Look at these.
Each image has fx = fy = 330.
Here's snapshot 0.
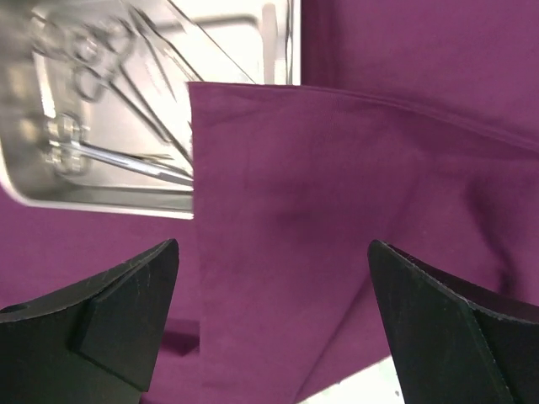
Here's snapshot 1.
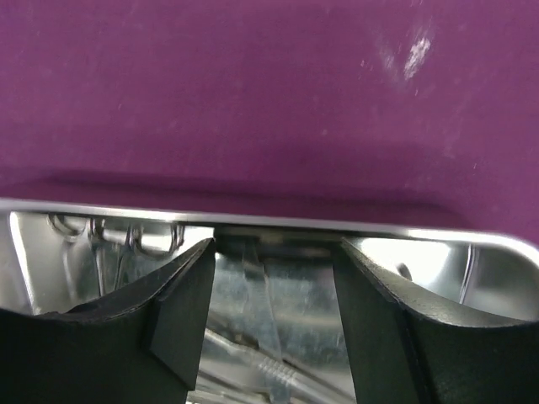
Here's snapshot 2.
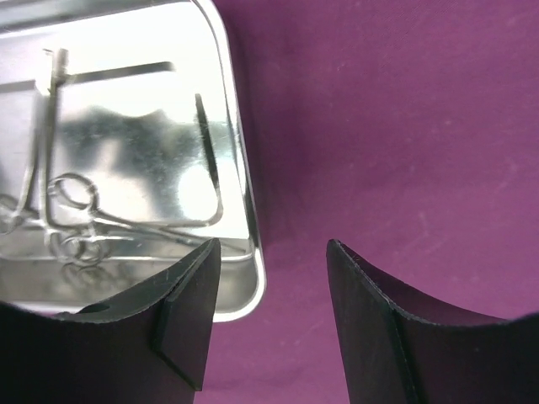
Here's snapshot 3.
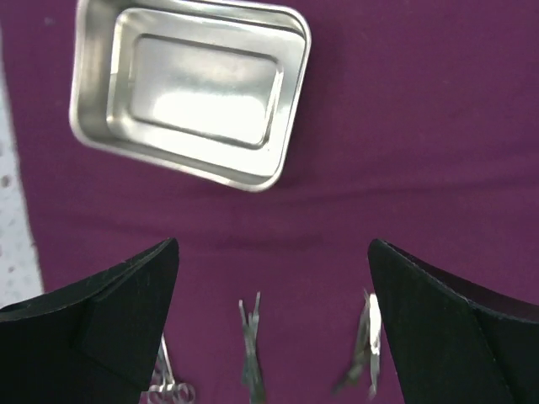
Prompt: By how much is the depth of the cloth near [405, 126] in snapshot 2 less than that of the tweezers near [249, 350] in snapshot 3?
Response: 235 millimeters

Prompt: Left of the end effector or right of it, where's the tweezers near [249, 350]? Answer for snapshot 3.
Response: left

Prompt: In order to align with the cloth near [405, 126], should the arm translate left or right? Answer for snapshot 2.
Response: right

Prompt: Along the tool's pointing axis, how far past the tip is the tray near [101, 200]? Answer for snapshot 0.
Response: 85 millimeters

